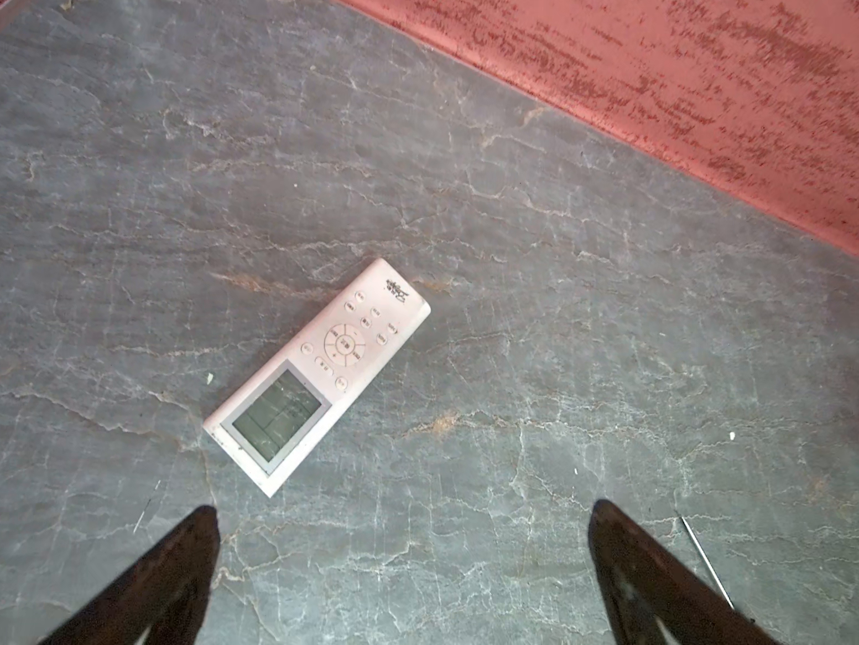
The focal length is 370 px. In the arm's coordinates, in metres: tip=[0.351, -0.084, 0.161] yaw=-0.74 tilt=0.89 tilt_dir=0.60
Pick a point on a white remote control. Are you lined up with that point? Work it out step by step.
White remote control: pixel (269, 424)
Spot straight below the gripper: (333, 499)
Gap right in the image ~ -0.041 m
Gap up in the image ~ 0.038 m
Image right, in the arm's axes = (cos(yaw), sin(yaw)) = (cos(-0.74), sin(-0.74)) = (0.738, -0.674)
Image up, in the arm's axes = (-sin(yaw), cos(yaw)) = (0.674, 0.738)
Move = gap right * image right + gap up * image up = -0.041 * (0.738, -0.674) + 0.038 * (0.674, 0.738) = (-0.005, 0.056) m
Goal = tip + move = (0.351, -0.084) + (-0.005, 0.056) = (0.346, -0.028) m
Distance to move = sqrt((-0.005)**2 + 0.056**2) = 0.056 m
Lined up (within 0.02 m)? 0.056 >= 0.02, so no
